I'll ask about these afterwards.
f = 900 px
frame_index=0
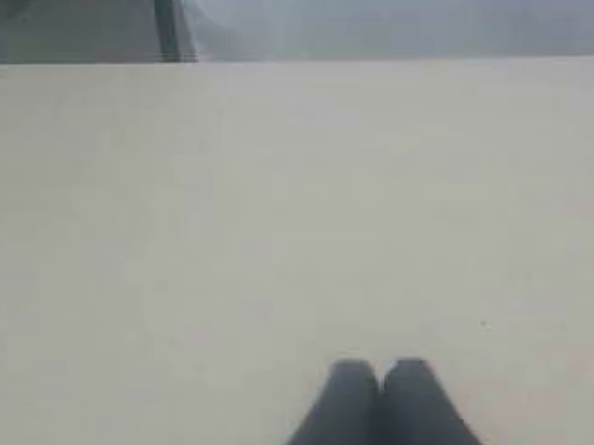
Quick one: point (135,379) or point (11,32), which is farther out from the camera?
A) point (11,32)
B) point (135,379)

A

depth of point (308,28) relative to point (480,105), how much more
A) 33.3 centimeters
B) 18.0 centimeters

A

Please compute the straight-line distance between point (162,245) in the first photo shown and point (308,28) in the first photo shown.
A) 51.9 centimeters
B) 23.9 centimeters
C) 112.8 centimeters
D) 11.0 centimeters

A

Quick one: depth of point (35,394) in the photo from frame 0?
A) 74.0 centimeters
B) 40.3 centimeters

B

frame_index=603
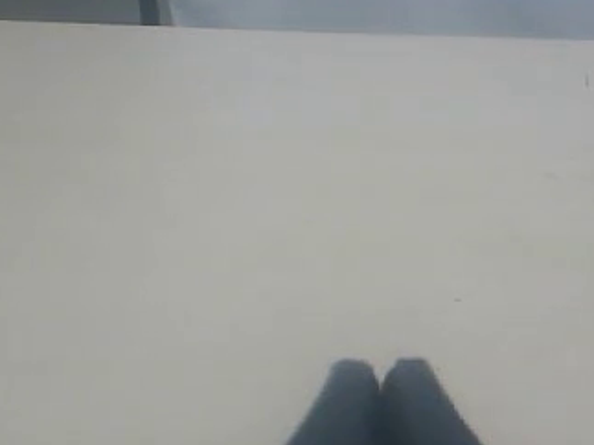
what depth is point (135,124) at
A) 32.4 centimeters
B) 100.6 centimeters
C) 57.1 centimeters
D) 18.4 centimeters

C

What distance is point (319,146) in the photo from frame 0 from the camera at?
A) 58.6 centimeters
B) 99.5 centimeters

A

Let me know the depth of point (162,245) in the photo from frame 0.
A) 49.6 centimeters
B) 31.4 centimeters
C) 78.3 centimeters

A

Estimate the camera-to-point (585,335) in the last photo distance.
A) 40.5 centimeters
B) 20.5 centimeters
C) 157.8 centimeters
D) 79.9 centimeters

A

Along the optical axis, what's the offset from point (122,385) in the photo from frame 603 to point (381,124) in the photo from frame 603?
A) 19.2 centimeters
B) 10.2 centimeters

A

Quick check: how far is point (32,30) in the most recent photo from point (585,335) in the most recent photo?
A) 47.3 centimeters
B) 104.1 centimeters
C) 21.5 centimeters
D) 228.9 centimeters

A

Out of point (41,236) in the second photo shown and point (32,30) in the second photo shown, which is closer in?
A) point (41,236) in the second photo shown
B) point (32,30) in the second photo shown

A

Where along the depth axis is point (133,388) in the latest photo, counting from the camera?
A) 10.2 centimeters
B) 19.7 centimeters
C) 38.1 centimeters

C

